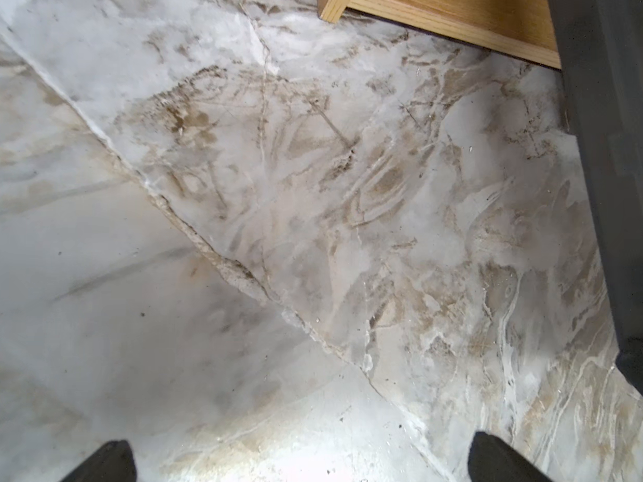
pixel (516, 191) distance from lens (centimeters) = 25.5
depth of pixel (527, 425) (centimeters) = 22.7
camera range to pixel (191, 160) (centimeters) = 16.6
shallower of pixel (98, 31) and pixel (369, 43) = pixel (98, 31)
